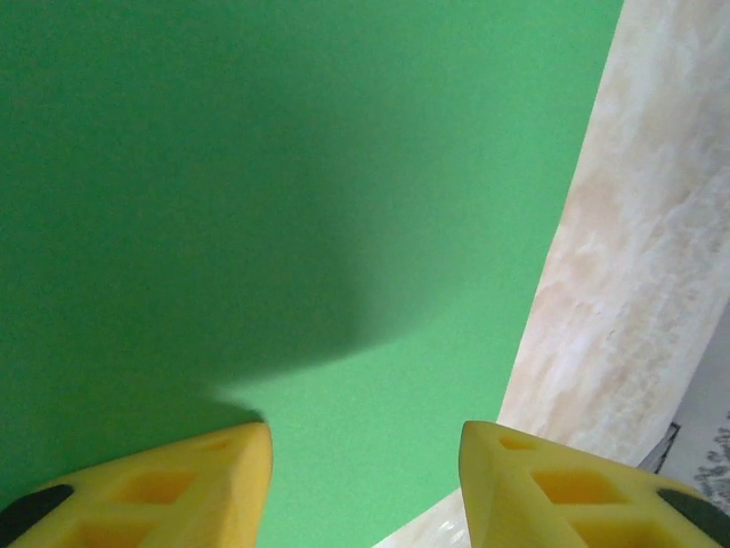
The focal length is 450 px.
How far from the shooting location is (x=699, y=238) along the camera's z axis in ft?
0.89

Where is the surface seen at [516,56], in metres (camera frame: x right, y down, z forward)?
(0.035, -0.049, 0.098)

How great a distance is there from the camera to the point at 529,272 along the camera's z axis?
0.14 meters

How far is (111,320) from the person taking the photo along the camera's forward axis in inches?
2.51

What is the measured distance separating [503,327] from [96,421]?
0.11 m

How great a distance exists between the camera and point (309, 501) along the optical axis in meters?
0.11

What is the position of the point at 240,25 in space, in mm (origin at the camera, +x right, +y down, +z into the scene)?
(-16, -34, 60)

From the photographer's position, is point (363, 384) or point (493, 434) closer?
point (493, 434)

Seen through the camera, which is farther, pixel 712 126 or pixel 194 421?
pixel 712 126

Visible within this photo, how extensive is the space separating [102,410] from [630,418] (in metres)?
0.38

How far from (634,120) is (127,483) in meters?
0.18

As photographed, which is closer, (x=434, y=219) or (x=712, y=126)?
(x=434, y=219)

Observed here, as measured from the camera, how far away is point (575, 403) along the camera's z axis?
9.03 inches

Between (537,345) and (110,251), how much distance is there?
15.1 cm

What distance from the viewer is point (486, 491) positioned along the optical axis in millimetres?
76

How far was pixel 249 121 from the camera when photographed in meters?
0.07

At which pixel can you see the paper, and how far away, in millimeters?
[285,171], 73 millimeters

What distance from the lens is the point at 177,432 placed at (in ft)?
0.26
